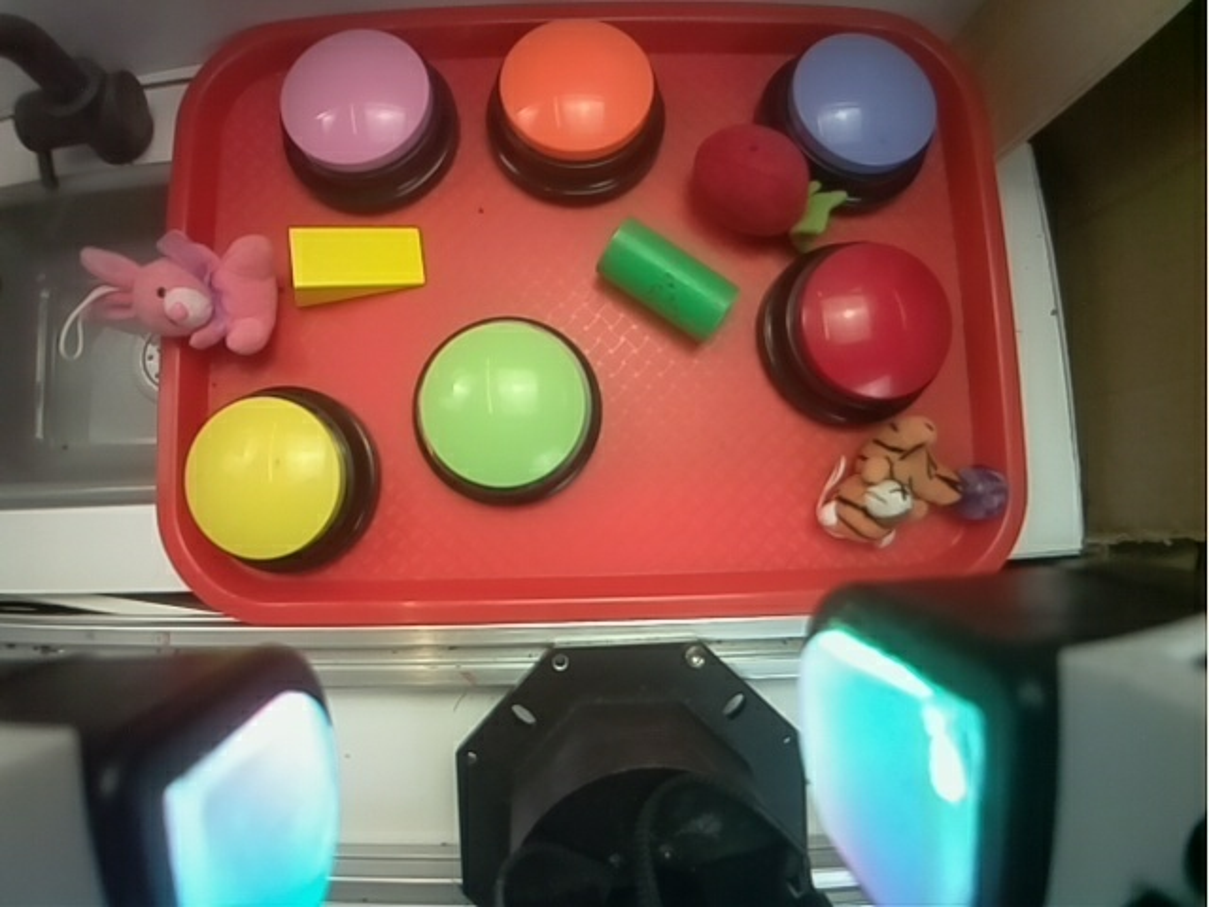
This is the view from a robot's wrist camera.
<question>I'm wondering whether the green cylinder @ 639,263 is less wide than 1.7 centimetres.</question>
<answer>no</answer>
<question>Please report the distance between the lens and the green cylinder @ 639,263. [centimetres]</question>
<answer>Estimated at 26.9 centimetres.</answer>
